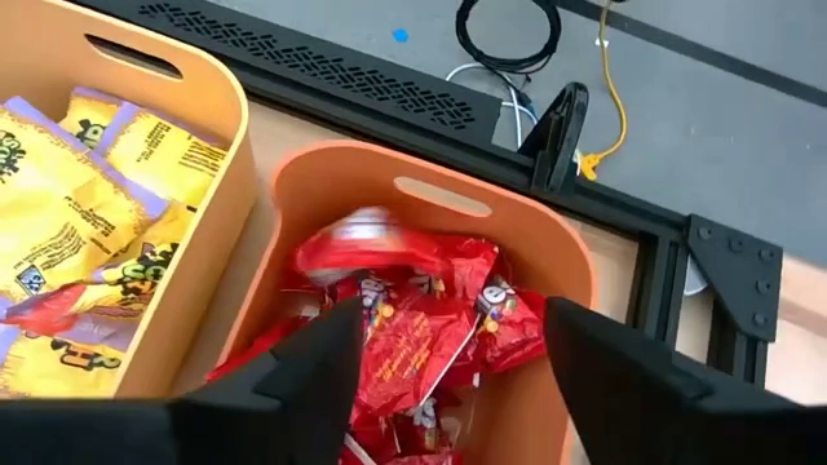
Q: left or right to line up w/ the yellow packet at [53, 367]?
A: left
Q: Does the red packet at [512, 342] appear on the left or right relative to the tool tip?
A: right
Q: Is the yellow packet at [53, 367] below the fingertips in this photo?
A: yes
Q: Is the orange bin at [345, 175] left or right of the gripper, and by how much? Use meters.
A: left 0.044 m
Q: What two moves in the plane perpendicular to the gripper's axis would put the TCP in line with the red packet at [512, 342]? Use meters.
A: right 0.031 m and down 0.055 m
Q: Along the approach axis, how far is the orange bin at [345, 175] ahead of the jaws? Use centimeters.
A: 9.5 cm
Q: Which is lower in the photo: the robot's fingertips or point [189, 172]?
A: the robot's fingertips
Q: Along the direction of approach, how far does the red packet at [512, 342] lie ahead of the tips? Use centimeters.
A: 6.1 cm
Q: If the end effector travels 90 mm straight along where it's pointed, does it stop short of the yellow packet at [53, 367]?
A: no
